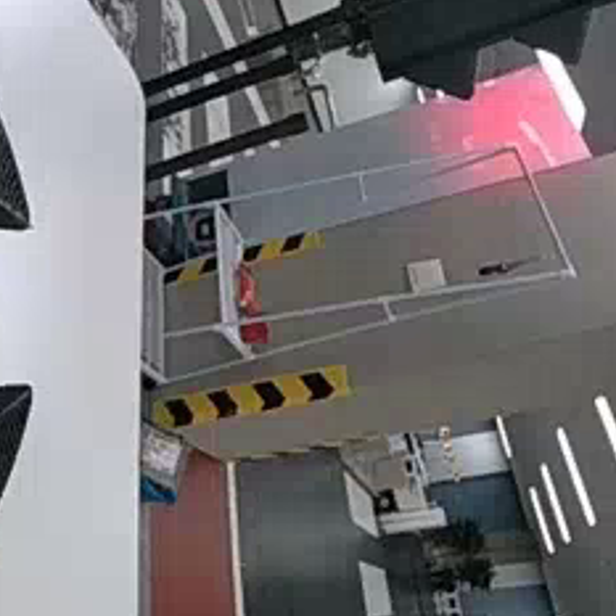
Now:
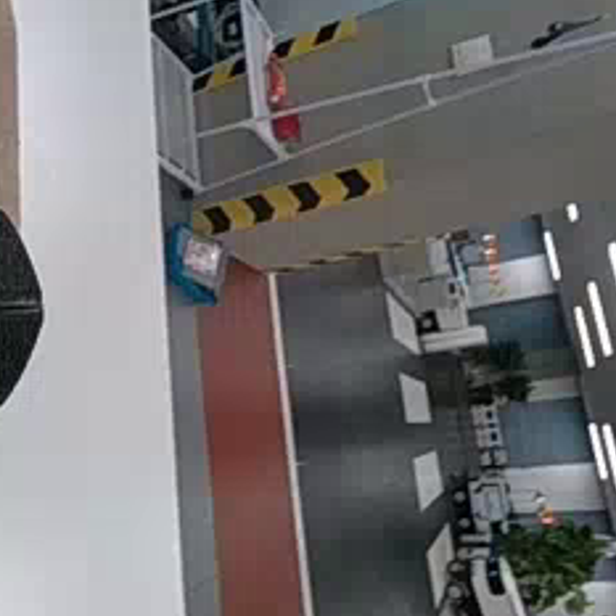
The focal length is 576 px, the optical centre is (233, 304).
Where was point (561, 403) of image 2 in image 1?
[525, 590]
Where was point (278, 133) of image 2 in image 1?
[246, 337]
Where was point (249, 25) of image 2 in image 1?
[222, 233]
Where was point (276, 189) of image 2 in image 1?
[240, 386]
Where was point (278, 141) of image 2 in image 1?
[245, 343]
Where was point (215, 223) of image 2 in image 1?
[177, 416]
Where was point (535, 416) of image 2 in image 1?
[499, 604]
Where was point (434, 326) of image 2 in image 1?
[392, 505]
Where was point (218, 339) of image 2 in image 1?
[171, 538]
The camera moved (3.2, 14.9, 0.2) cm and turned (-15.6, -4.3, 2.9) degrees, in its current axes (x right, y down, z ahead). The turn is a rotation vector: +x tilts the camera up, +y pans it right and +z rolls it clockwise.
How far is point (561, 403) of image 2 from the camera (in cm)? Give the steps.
Match in image 1: (525, 590)
Lens distortion: small
Without the rotation = (525, 590) rotated by (15.6, 4.3, -2.9) degrees = (563, 406)
Parallax in y = 406 - 403 = 3 px, too small to triangulate
Estimated depth: about 1154.0 cm
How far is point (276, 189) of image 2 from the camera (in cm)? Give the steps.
Match in image 1: (240, 386)
Lens distortion: small
Without the rotation = (240, 386) rotated by (15.6, 4.3, -2.9) degrees = (284, 227)
Parallax in y = 227 - 189 = 38 px
Pixels from centre = 227 - 304 = -77 px
Depth = (focal length * move down - pixels from centre * move ahead) / parallax = (576 * 14.9 - (-77) * 0.2) / 38 = (8582.4 - (-15.4)) / 38 = 8597.8 / 38 = 226.3 cm
